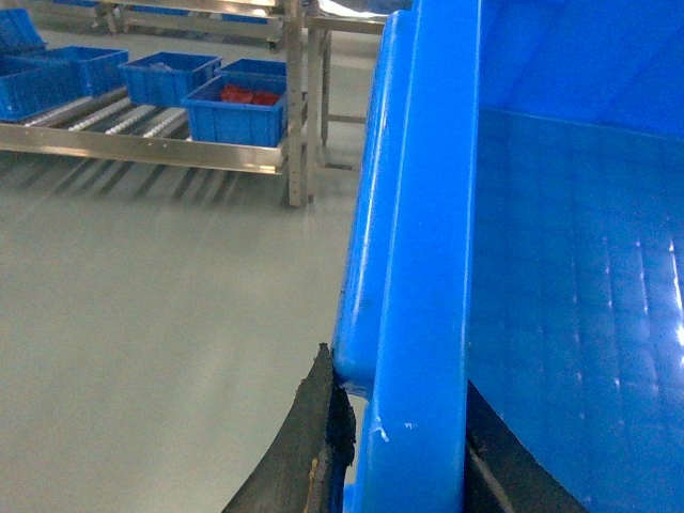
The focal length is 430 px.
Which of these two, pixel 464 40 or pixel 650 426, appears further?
pixel 650 426

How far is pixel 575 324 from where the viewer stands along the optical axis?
242mm

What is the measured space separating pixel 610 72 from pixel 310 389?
281mm

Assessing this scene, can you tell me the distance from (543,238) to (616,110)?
0.360ft

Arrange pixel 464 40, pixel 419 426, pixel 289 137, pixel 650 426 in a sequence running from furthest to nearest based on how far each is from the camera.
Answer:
pixel 289 137, pixel 650 426, pixel 464 40, pixel 419 426

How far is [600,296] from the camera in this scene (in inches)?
9.87

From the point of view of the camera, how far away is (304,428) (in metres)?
0.074

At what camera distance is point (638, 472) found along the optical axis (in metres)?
0.223

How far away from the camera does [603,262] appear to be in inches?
10.30

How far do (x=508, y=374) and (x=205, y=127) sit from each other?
4.576 feet

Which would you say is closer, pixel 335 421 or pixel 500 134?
pixel 335 421

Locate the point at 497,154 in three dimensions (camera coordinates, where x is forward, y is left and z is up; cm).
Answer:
(28.6, -9.6, 7.4)

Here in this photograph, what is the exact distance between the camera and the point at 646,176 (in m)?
0.289

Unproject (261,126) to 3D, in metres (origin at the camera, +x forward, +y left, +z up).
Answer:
(1.393, 0.295, 0.452)

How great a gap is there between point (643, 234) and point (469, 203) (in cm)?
25.2

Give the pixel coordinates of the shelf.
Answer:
(159, 143)

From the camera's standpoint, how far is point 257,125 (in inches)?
54.77

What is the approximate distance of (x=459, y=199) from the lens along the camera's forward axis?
8.2 cm
